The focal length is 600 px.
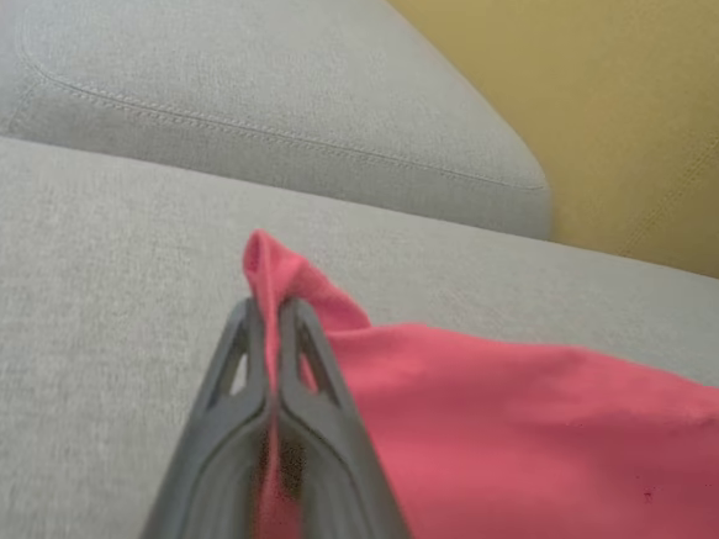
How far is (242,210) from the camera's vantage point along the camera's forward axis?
0.304 metres

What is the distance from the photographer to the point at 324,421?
0.078 metres

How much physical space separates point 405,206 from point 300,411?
0.479 m

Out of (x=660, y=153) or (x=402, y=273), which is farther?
(x=660, y=153)

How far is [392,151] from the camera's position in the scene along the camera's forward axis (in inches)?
21.24

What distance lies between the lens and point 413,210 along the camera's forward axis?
0.555 metres

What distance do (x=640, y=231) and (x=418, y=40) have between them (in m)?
0.385

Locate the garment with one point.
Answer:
(588,511)

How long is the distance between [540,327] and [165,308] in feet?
0.621

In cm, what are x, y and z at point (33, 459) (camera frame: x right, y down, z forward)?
(-8.7, 5.1, 15.1)

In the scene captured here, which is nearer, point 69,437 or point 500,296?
point 69,437

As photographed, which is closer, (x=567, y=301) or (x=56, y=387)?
(x=56, y=387)

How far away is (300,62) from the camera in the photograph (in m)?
0.550

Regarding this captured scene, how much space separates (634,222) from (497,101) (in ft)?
0.825

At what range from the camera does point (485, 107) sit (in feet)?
2.320

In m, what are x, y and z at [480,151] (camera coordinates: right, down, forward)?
(0.115, -0.115, 0.606)

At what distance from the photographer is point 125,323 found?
202mm

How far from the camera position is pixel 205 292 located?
23.3cm
